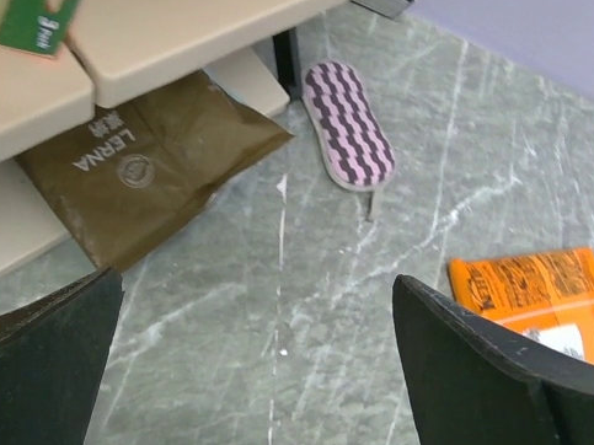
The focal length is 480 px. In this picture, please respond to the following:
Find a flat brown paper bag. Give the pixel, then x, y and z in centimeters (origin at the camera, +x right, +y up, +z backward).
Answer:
[148,161], at (-11.5, 4.7, -36.6)

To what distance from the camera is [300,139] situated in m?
0.51

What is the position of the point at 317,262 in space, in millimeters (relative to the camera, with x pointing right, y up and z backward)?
(21, -40, -486)

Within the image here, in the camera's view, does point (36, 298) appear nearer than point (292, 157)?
Yes

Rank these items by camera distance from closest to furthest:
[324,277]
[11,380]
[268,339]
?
[11,380], [268,339], [324,277]

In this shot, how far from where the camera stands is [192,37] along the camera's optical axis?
0.663ft

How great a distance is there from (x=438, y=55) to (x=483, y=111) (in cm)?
10.0

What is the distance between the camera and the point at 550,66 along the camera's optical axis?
0.75m

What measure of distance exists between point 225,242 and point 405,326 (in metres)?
0.32

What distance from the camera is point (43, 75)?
0.17 m

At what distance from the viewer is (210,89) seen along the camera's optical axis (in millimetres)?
384

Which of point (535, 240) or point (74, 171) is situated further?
point (535, 240)

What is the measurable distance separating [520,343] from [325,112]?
0.45m

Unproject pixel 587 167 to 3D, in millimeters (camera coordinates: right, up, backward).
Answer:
(451, 85, -764)

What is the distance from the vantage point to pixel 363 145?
527 mm

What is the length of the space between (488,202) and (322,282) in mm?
282

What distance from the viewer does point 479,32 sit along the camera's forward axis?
0.69 m

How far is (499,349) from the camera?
89 mm
